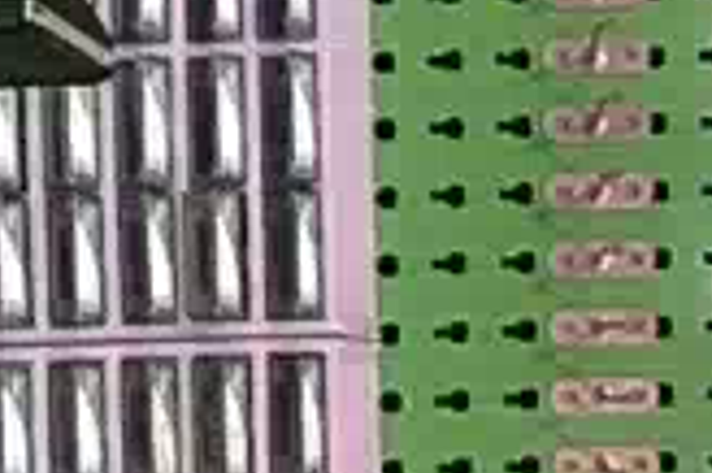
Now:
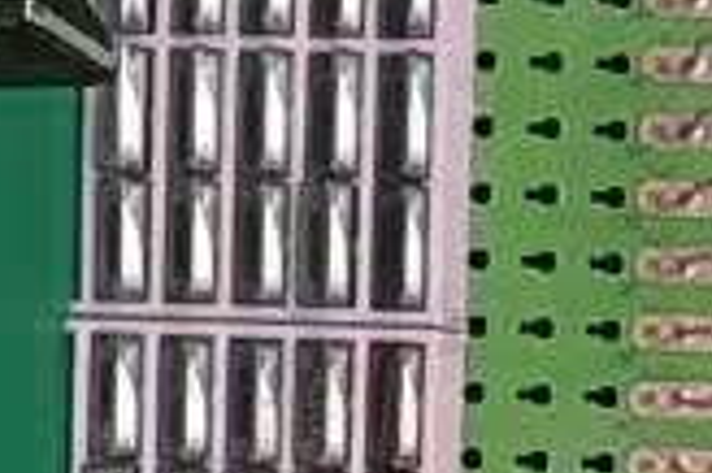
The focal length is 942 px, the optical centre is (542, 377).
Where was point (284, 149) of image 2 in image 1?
[166, 160]
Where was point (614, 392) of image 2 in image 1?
[534, 393]
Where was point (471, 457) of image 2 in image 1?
[390, 469]
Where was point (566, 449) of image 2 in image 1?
[489, 454]
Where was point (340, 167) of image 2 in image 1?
[225, 175]
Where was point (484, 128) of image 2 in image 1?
[385, 131]
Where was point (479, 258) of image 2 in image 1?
[388, 264]
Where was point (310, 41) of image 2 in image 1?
[187, 46]
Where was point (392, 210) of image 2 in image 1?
[282, 216]
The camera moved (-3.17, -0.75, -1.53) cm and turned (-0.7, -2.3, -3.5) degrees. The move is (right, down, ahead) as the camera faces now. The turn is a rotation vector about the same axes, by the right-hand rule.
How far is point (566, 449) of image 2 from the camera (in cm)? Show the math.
Match in image 1: (489, 454)
Lens distortion: small
Without the rotation = (489, 454) rotated by (0.7, 2.3, 3.5) degrees = (523, 440)
Disparity in x = 523 - 566 = -43 px
Pixels from centre = 523 - 542 = -19 px
Depth = (focal length · move right - pixels from centre · move ahead) / disparity = (942 · (-3.17) - (-19) · (-1.53)) / (-43) = (-2986.14 - 29.07) / (-43) = -3015.21 / (-43) = 70.1 cm
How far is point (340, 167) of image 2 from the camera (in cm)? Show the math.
Match in image 1: (225, 175)
Lens distortion: small
Without the rotation = (225, 175) rotated by (0.7, 2.3, 3.5) degrees = (279, 148)
Disparity in x = 279 - 340 = -61 px
Pixels from centre = 279 - 542 = -263 px
Depth = (focal length · move right - pixels from centre · move ahead) / disparity = (942 · (-3.17) - (-263) · (-1.53)) / (-61) = (-2986.14 - 402.39) / (-61) = -3388.53 / (-61) = 55.5 cm
